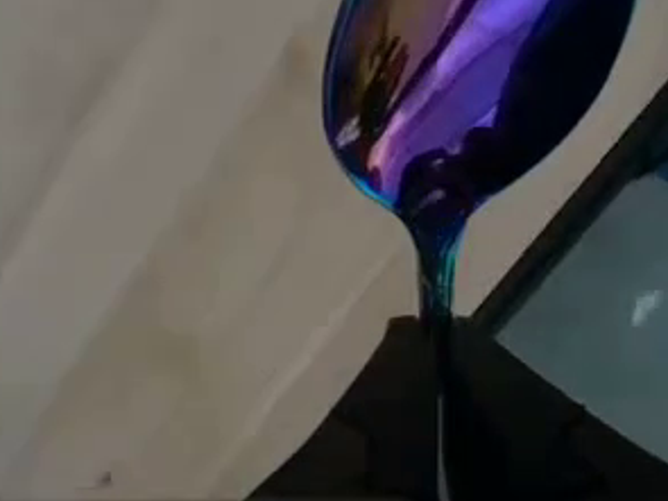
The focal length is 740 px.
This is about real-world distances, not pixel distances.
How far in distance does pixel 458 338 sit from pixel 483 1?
4.6 cm

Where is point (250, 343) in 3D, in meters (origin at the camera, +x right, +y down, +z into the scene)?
(-0.038, 0.042, 0.340)

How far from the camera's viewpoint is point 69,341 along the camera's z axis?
0.32 metres

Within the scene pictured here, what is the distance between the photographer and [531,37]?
0.10 m

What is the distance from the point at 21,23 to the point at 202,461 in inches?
8.80

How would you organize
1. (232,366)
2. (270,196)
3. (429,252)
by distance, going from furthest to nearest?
1. (232,366)
2. (270,196)
3. (429,252)

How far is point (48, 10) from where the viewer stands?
0.25 m

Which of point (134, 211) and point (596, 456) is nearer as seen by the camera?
point (596, 456)

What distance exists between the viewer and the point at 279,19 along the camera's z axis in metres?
0.27

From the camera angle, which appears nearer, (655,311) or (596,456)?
(596,456)

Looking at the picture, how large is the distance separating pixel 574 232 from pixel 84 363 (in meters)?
0.23

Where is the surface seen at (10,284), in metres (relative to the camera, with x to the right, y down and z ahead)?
(-0.128, 0.013, 0.298)

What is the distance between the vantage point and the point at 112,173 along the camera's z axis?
28.2 cm

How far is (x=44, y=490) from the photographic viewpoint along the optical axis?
358mm

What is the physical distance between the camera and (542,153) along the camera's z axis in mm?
108

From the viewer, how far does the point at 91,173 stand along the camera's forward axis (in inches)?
11.03

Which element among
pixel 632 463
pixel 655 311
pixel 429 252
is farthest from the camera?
pixel 655 311

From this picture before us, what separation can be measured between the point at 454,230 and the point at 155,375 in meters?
0.26

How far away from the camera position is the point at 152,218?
296mm

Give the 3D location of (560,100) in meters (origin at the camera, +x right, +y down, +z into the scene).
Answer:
(0.033, -0.022, 0.105)

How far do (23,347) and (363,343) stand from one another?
0.494 ft

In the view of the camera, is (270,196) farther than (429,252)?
Yes

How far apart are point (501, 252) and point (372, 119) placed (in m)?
0.25
